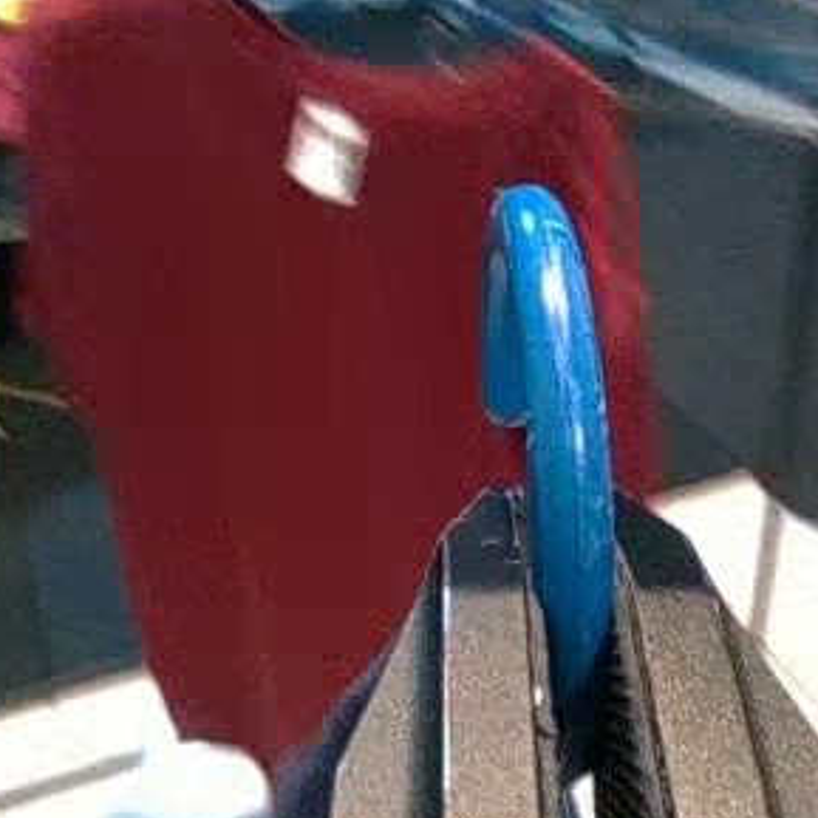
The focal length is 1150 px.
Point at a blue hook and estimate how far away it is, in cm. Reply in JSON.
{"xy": [544, 369], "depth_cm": 8.6}
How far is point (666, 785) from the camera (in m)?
0.071
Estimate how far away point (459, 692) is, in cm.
7.5
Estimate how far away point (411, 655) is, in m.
0.080
